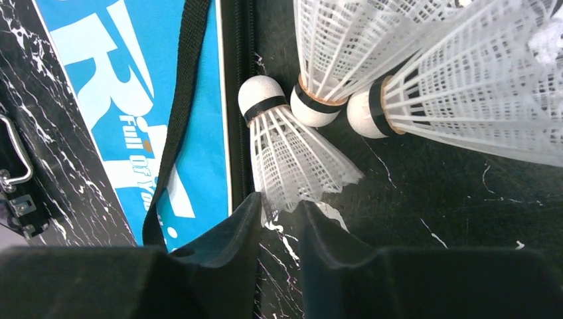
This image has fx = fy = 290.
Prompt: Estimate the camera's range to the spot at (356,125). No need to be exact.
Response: Roughly 13 centimetres

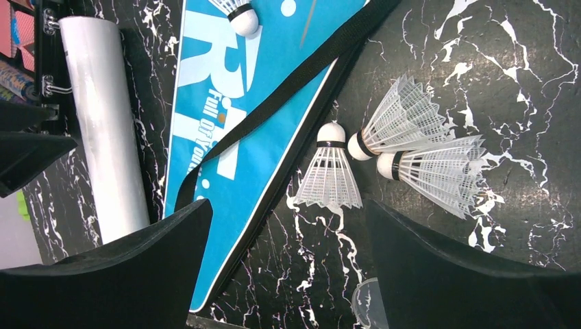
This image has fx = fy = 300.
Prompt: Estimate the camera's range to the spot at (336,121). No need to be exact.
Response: Roughly 29 centimetres

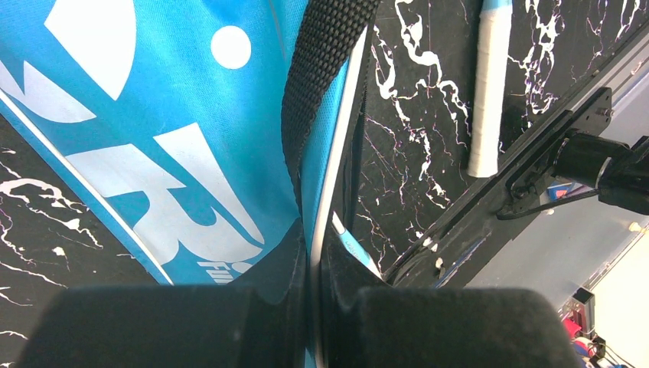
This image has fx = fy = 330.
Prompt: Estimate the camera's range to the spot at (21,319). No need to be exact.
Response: Roughly 22 centimetres

